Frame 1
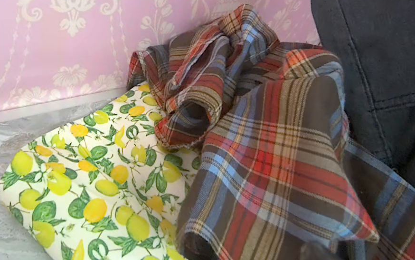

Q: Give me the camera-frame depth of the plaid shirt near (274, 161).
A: 22.2 cm
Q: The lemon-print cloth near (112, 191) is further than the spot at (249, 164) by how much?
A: 10.0 cm
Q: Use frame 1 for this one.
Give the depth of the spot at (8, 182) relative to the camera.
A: 30.1 cm
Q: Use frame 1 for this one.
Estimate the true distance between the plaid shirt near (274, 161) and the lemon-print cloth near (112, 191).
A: 18.4 cm
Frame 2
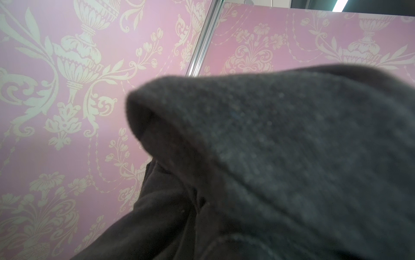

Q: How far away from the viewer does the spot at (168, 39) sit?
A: 43.5 cm
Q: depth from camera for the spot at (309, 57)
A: 43.6 cm
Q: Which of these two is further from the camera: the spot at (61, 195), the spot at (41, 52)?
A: the spot at (61, 195)
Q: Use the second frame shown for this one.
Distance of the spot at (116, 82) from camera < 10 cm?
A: no
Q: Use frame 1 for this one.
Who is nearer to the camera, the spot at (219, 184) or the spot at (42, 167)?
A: the spot at (219, 184)
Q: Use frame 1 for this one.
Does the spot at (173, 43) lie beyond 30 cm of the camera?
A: yes
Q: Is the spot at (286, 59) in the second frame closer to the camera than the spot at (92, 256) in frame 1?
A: no
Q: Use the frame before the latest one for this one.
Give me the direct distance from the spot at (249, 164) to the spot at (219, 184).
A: 2.4 cm
